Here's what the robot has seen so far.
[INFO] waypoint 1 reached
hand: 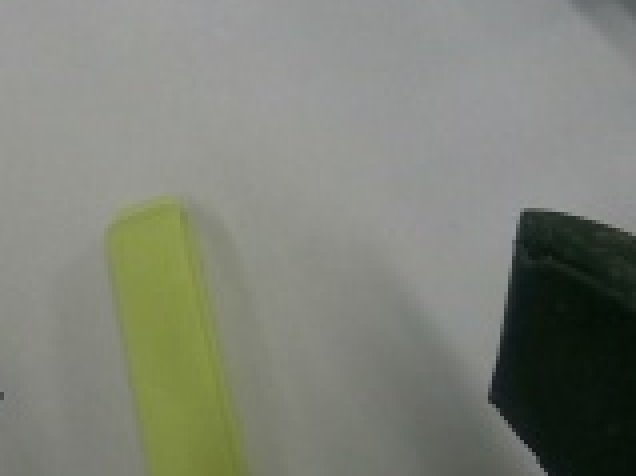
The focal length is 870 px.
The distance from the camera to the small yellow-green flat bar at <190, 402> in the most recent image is 12.7 centimetres.
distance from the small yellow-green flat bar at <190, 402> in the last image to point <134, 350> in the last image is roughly 1.3 centimetres
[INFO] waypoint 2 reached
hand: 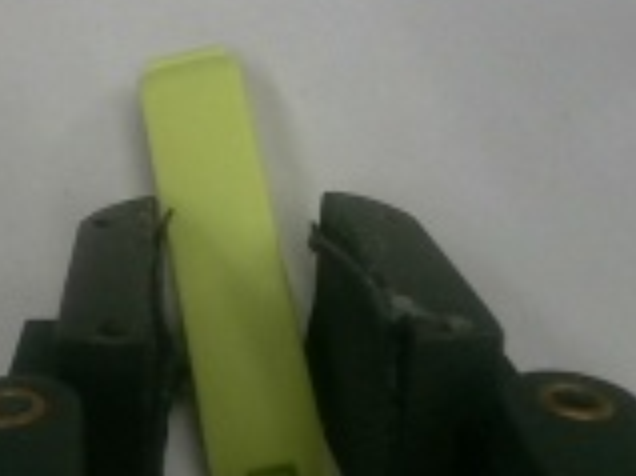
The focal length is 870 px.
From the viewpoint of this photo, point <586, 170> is 12.0 centimetres away.
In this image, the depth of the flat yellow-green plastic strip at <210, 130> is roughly 10.6 centimetres.
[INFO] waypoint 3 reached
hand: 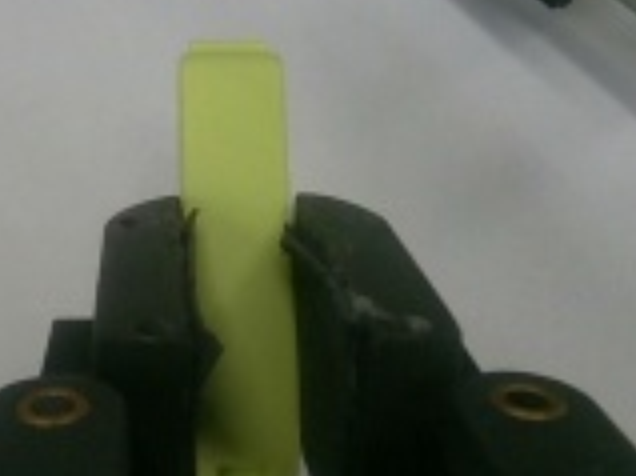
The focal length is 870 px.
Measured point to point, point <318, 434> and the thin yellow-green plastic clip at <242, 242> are 2.1 centimetres apart.
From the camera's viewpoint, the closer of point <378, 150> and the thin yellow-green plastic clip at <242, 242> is the thin yellow-green plastic clip at <242, 242>.
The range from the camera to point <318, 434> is 8.2 centimetres.
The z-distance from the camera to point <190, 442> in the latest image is 7.4 centimetres.
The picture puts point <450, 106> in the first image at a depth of 15.4 centimetres.
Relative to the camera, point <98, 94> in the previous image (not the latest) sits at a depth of 11.8 centimetres.
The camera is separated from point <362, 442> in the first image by 13.4 centimetres.
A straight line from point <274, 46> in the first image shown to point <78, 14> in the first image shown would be 4.1 centimetres long.
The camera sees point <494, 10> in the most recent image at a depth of 16.7 centimetres.
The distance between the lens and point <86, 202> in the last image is 16.8 centimetres.
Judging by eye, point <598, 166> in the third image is 15.5 centimetres from the camera.
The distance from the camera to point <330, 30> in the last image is 17.1 centimetres.
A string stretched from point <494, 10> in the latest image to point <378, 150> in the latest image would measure 3.3 centimetres.
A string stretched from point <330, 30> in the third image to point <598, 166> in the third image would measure 5.4 centimetres.
